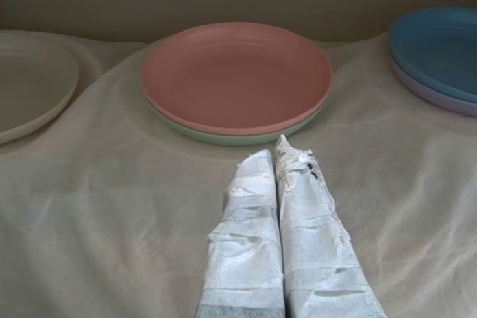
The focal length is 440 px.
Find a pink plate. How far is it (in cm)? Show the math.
Pixel: (234, 75)
Endpoints: (142, 79), (331, 79)
Size in the image = 331 - 142 = 189 px
True size: about 18.9 cm
Distance from the camera = focal length * true size / size in the image = 440 * 18.9 / 189 = 44.0 cm
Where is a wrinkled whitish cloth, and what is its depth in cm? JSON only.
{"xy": [33, 237], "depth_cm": 40.8}
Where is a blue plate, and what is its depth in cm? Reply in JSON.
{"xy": [475, 54], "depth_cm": 51.6}
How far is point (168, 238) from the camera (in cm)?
42.0
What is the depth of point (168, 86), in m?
0.459
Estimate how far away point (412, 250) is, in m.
0.433
